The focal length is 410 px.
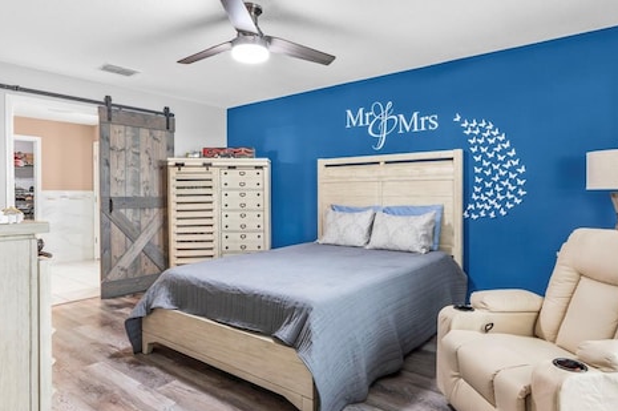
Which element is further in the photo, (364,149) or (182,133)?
(182,133)

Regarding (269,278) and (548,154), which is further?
(548,154)

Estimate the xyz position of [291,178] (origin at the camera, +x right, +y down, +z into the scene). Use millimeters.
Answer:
(-208, -330, 5171)

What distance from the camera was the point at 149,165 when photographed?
5.06 m

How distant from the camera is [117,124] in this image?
187 inches

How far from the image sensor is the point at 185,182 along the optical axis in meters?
5.01

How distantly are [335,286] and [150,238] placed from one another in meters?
3.42

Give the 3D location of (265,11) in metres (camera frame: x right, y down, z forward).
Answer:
(-0.29, -1.29, 2.76)

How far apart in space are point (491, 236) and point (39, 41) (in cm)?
409

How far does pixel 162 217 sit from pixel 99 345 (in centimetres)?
217

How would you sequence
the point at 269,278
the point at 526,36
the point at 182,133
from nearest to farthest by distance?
the point at 269,278 → the point at 526,36 → the point at 182,133

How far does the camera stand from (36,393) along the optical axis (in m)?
1.08

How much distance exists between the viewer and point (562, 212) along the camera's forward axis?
3.19 meters

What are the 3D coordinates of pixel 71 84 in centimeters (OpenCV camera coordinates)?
(-245, -125, 437)

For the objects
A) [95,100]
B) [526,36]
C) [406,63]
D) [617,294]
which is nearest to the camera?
[617,294]

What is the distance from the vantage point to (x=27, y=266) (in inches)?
41.6

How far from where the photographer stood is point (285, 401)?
7.83 ft

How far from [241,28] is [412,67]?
6.79 ft

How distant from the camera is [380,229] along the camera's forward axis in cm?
376

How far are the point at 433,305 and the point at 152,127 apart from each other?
3.85m

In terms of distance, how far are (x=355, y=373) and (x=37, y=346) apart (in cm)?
158

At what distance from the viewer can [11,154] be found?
3.97 metres

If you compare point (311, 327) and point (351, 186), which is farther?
point (351, 186)
